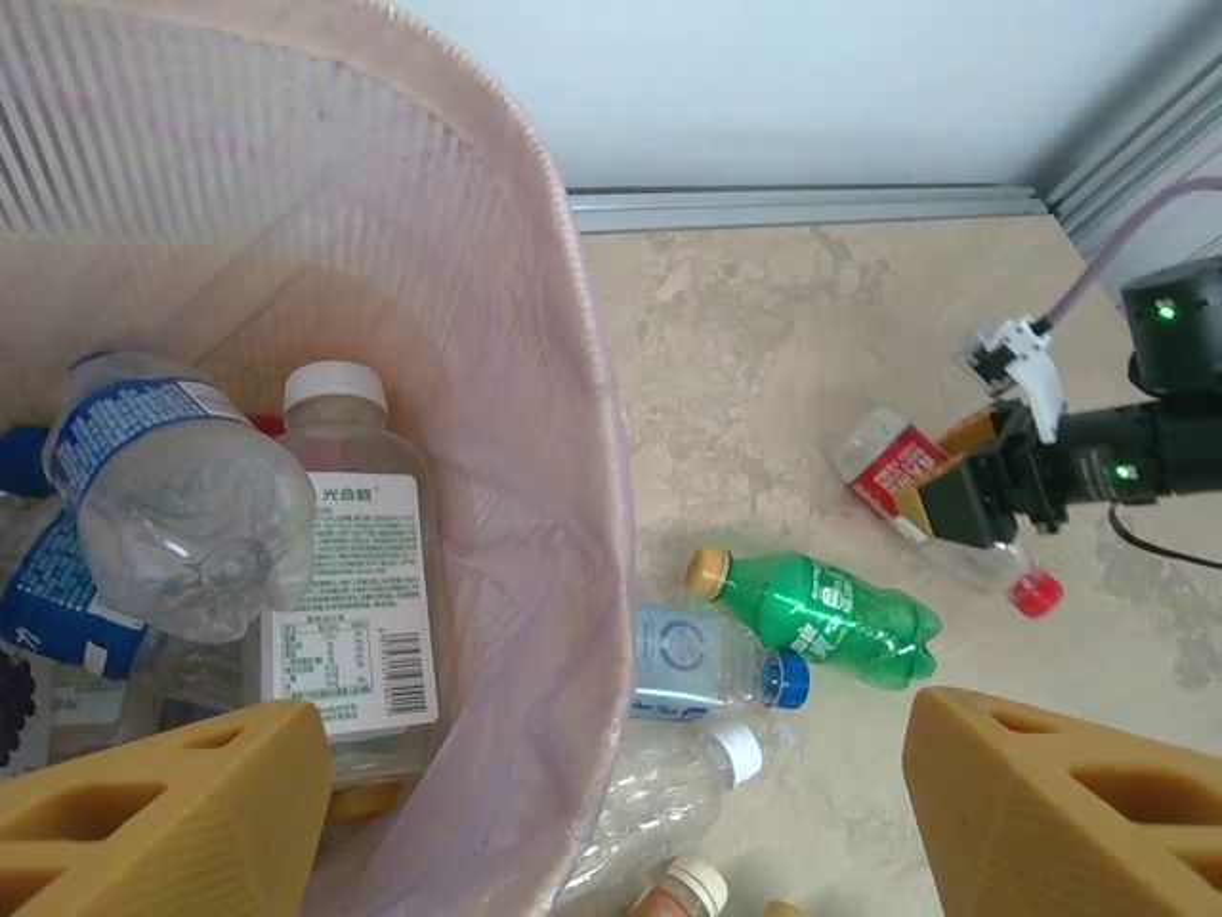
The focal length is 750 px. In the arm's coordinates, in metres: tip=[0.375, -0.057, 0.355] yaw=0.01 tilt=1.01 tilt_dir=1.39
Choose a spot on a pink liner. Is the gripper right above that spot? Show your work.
Pink liner: pixel (573, 383)
Going straight down, the gripper lands at: (526, 773)
Gap right in the image ≈ 0.004 m
Gap up in the image ≈ 0.082 m
Image right, in the arm's axes = (cos(yaw), sin(yaw)) = (cos(0.01), sin(0.01)) = (1.000, 0.010)
Image up, in the arm's axes = (-sin(yaw), cos(yaw)) = (-0.010, 1.000)
Move = gap right * image right + gap up * image up = 0.004 * (1.000, 0.010) + 0.082 * (-0.010, 1.000) = (0.003, 0.082) m
Target = tip + move = (0.375, -0.057) + (0.003, 0.082) = (0.378, 0.025) m
Length of the move = sqrt(0.003^2 + 0.082^2) = 0.082 m
Lined up (within 0.02 m)? 0.082 >= 0.02, so no
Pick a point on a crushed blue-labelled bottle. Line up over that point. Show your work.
Crushed blue-labelled bottle: pixel (172, 497)
Going straight down, the gripper lands at: (526, 773)
Gap right in the image ≈ -0.091 m
Gap up in the image ≈ 0.074 m
Image right, in the arm's axes = (cos(yaw), sin(yaw)) = (cos(0.01), sin(0.01)) = (1.000, 0.010)
Image up, in the arm's axes = (-sin(yaw), cos(yaw)) = (-0.010, 1.000)
Move = gap right * image right + gap up * image up = -0.091 * (1.000, 0.010) + 0.074 * (-0.010, 1.000) = (-0.092, 0.073) m
Target = tip + move = (0.375, -0.057) + (-0.092, 0.073) = (0.283, 0.016) m
Length of the move = sqrt((-0.092)^2 + 0.073^2) = 0.117 m
Lined up before the move (within 0.02 m)? 0.117 >= 0.02, so no
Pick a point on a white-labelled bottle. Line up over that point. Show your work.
White-labelled bottle: pixel (344, 574)
Going straight down, the gripper lands at: (526, 773)
Gap right in the image ≈ -0.045 m
Gap up in the image ≈ 0.076 m
Image right, in the arm's axes = (cos(yaw), sin(yaw)) = (cos(0.01), sin(0.01)) = (1.000, 0.010)
Image up, in the arm's axes = (-sin(yaw), cos(yaw)) = (-0.010, 1.000)
Move = gap right * image right + gap up * image up = -0.045 * (1.000, 0.010) + 0.076 * (-0.010, 1.000) = (-0.046, 0.076) m
Target = tip + move = (0.375, -0.057) + (-0.046, 0.076) = (0.329, 0.019) m
Length of the move = sqrt((-0.046)^2 + 0.076^2) = 0.089 m
Lined up before the move (within 0.02 m)? 0.089 >= 0.02, so no
